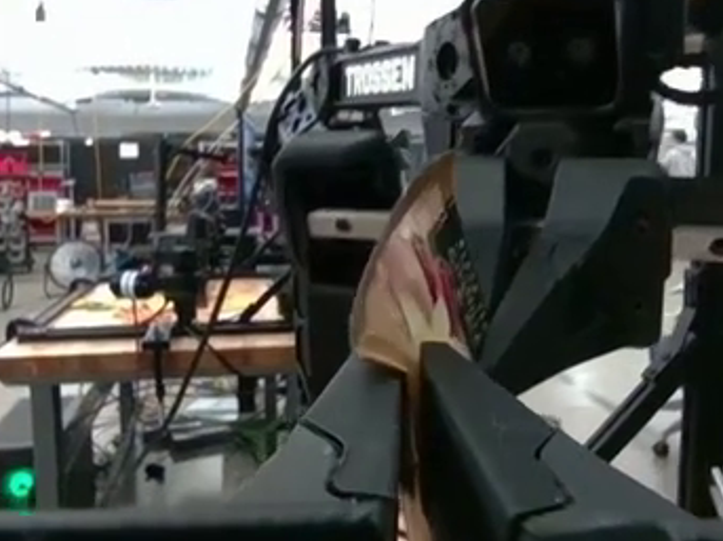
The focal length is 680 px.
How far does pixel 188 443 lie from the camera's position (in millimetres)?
2646

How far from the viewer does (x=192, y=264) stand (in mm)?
1736

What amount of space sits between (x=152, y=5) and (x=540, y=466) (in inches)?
241.38

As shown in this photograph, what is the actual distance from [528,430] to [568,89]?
16.2 cm

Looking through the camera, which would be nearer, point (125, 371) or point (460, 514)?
point (460, 514)

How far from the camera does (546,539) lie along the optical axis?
5.5 cm

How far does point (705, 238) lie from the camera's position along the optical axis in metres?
0.192

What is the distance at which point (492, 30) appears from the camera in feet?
0.678

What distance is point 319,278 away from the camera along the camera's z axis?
0.835 ft

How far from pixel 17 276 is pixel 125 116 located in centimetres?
170.0

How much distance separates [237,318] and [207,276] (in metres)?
0.201

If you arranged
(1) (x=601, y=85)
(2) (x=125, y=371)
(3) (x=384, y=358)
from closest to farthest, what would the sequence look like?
(3) (x=384, y=358)
(1) (x=601, y=85)
(2) (x=125, y=371)

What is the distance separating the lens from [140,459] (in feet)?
8.071

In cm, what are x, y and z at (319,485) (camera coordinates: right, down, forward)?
(-0.4, 2.0, 6.3)

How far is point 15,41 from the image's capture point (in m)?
5.510

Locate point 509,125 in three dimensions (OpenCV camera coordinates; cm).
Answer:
(4.8, -4.8, 22.3)

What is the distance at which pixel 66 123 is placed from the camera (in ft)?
19.090

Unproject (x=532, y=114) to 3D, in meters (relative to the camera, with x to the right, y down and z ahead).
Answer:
(0.055, -0.050, 0.218)

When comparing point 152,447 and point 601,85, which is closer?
point 601,85

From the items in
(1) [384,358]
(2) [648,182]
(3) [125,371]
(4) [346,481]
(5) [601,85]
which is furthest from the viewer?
(3) [125,371]

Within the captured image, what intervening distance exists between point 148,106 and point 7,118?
121.1cm

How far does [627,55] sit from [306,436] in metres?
0.172

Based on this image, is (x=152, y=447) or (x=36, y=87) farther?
(x=36, y=87)
